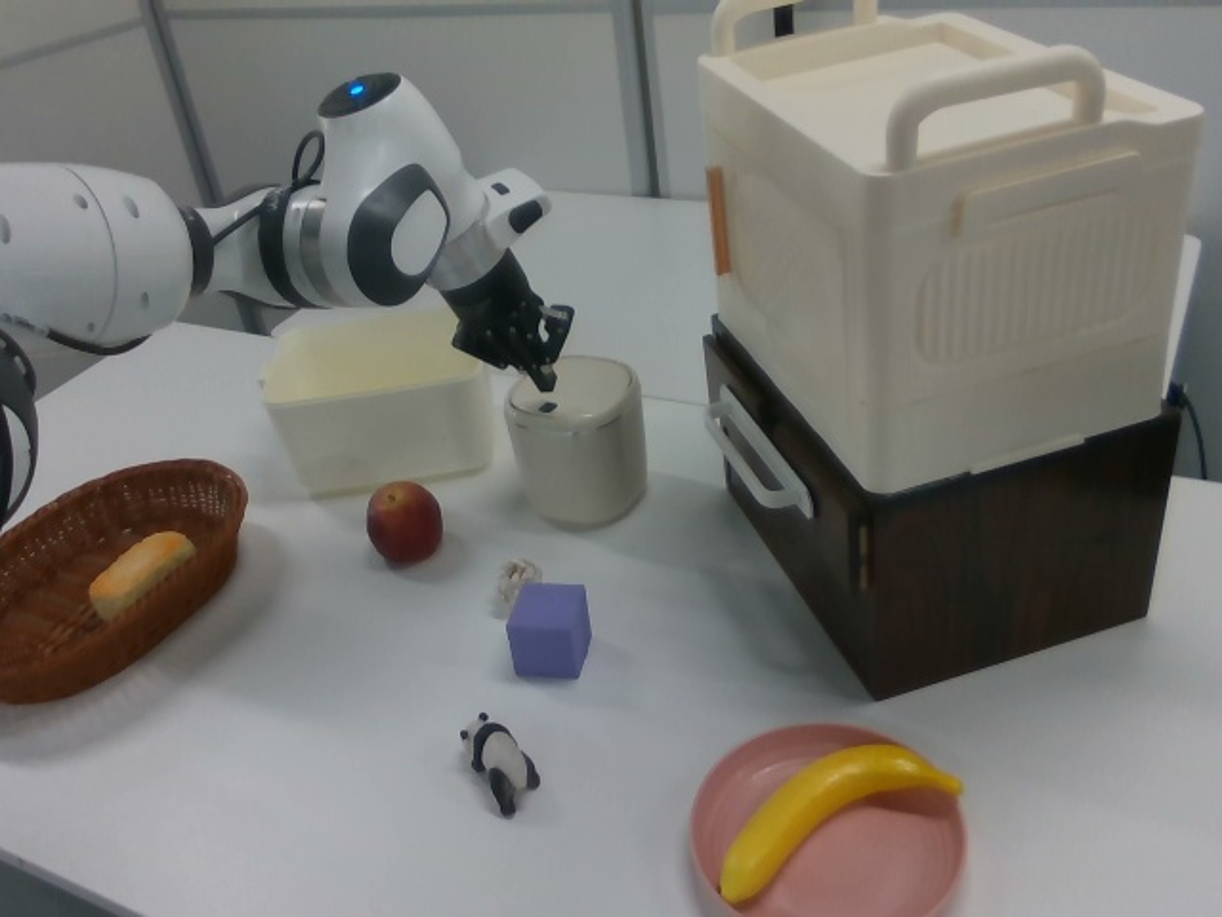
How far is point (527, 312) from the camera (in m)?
1.051
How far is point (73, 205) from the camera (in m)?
0.645
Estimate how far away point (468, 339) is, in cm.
110.6
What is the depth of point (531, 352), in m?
1.088
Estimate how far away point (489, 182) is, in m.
1.009
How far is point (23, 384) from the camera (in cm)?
59.6
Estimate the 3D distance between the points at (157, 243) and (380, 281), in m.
0.210
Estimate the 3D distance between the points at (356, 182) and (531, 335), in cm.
26.0
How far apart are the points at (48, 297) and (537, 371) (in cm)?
54.2
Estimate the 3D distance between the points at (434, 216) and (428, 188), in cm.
2.2
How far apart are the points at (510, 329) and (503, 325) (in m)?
0.014
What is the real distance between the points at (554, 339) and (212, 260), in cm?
32.1
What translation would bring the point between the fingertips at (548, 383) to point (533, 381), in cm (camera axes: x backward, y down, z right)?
1.7, -0.1, -1.4
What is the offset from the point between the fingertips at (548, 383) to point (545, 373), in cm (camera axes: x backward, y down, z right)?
2.4, -0.8, -0.2
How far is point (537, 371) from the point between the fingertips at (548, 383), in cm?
3.4
